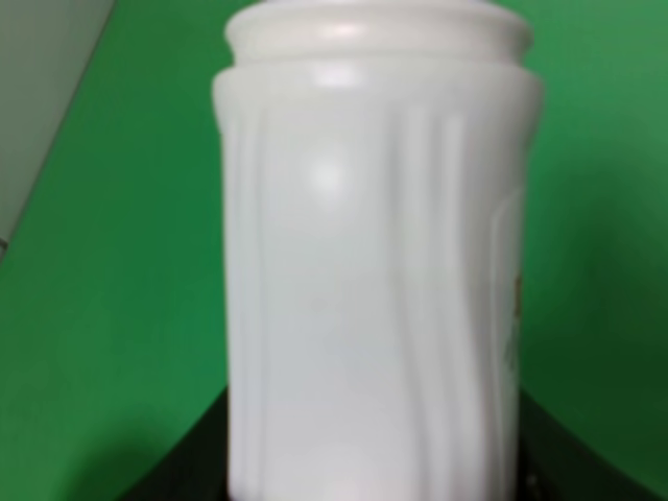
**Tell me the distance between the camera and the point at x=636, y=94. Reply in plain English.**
From the lens, the point at x=636, y=94 is about 29.2 centimetres away.

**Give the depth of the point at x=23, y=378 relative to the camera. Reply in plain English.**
The point at x=23, y=378 sits 35.1 centimetres from the camera.

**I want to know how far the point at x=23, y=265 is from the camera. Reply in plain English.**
The distance between the lens and the point at x=23, y=265 is 39.0 centimetres.

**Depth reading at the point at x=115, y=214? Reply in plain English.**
From the viewpoint of this photo, the point at x=115, y=214 is 38.1 centimetres away.

